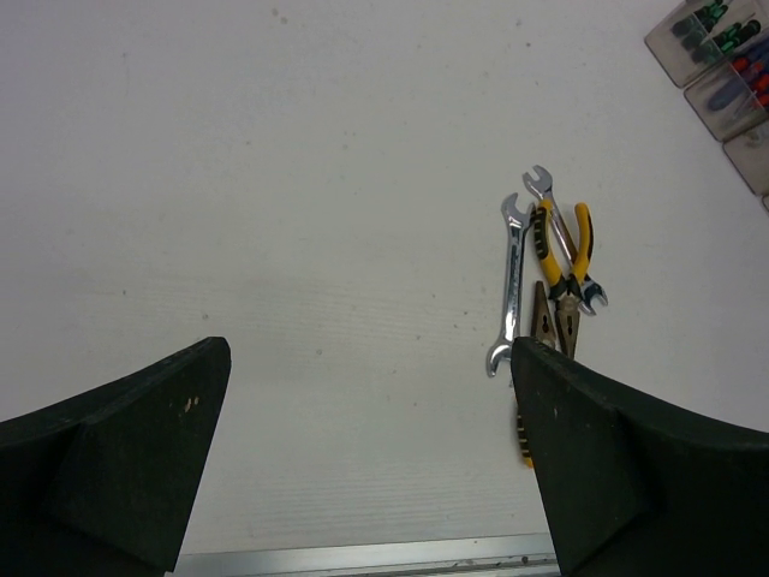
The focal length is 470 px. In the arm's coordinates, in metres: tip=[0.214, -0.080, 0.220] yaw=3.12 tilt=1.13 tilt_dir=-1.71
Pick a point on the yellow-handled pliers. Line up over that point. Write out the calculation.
Yellow-handled pliers: pixel (565, 287)
Going straight down, the gripper lands at: (310, 380)
Error right in the image: about 0.233 m
Error up in the image: about 0.086 m
Image right, in the arm's axes = (cos(yaw), sin(yaw)) = (cos(3.12), sin(3.12)) = (-1.000, 0.022)
Image up, in the arm's axes = (-sin(yaw), cos(yaw)) = (-0.022, -1.000)
Move = error right * image right + error up * image up = 0.233 * (-1.000, 0.022) + 0.086 * (-0.022, -1.000) = (-0.235, -0.081) m
New position = tip + move = (0.214, -0.080) + (-0.235, -0.081) = (-0.021, -0.161) m
Distance to move = sqrt((-0.235)^2 + (-0.081)^2) = 0.249 m
Lined up before the move (within 0.02 m)? 0.249 >= 0.02, so no
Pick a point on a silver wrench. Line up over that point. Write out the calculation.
Silver wrench: pixel (517, 219)
Going straight down, the gripper lands at: (310, 380)
Error right in the image: about 0.192 m
Error up in the image: about 0.153 m
Image right, in the arm's axes = (cos(yaw), sin(yaw)) = (cos(3.12), sin(3.12)) = (-1.000, 0.022)
Image up, in the arm's axes = (-sin(yaw), cos(yaw)) = (-0.022, -1.000)
Move = error right * image right + error up * image up = 0.192 * (-1.000, 0.022) + 0.153 * (-0.022, -1.000) = (-0.195, -0.149) m
New position = tip + move = (0.214, -0.080) + (-0.195, -0.149) = (0.019, -0.229) m
Distance to move = sqrt((-0.195)^2 + (-0.149)^2) = 0.245 m
Lined up before the move (within 0.02 m)? 0.245 >= 0.02, so no
